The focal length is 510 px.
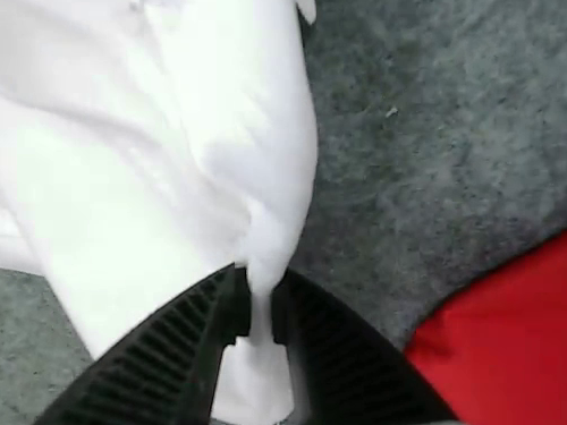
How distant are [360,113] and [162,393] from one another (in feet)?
0.279

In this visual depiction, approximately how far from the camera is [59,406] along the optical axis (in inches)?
3.33

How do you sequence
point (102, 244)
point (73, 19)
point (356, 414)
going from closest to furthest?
point (356, 414), point (73, 19), point (102, 244)

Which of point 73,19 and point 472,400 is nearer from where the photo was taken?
point 73,19

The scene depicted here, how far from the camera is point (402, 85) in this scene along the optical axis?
0.131 m

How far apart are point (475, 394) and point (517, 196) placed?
68 mm

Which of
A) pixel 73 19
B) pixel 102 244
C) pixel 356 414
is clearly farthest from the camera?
pixel 102 244

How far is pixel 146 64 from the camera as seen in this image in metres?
0.130

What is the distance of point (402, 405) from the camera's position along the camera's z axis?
0.087m

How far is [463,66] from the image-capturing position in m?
0.128

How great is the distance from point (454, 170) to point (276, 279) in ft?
0.189

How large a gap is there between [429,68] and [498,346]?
89mm

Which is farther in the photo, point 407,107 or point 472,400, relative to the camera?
point 472,400

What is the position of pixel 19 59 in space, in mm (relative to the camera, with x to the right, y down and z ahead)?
(-68, -39, 133)

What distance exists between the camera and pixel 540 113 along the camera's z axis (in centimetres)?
13.3

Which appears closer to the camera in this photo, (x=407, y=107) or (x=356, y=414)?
(x=356, y=414)

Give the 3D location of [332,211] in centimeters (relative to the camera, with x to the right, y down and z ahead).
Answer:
(1.5, 0.0, 15.2)

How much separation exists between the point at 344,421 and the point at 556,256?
94mm

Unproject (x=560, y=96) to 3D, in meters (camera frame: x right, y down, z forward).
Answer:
(0.070, -0.029, 0.130)

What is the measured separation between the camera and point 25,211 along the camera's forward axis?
0.494ft

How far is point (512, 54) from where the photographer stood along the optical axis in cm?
12.6

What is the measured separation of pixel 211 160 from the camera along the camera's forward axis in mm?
133

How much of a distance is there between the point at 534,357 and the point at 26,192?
16.2 cm
